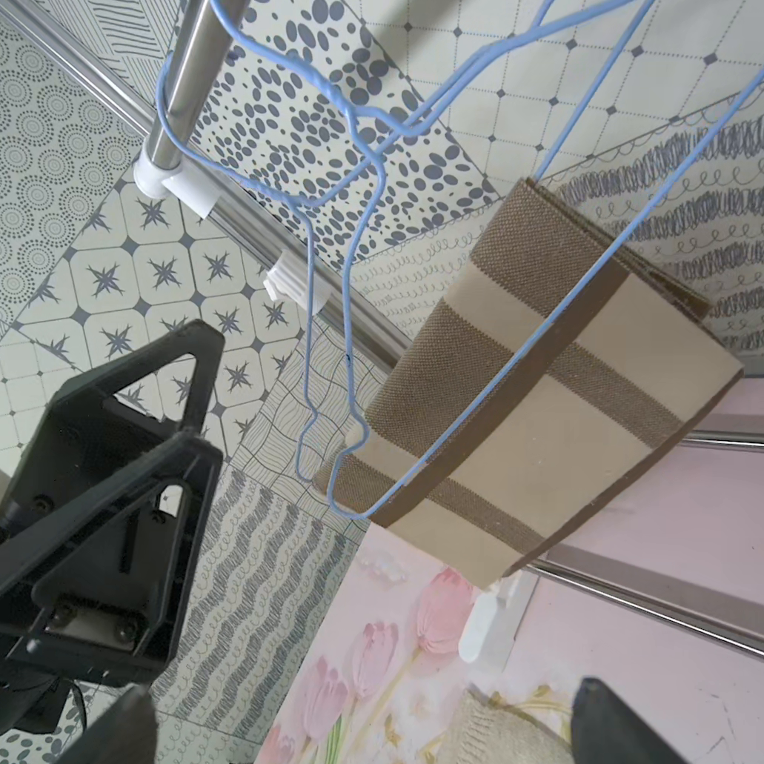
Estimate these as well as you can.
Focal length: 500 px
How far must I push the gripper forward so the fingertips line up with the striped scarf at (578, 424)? 30.0cm
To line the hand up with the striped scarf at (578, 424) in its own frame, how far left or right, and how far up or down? right: 17.4cm, down: 8.9cm
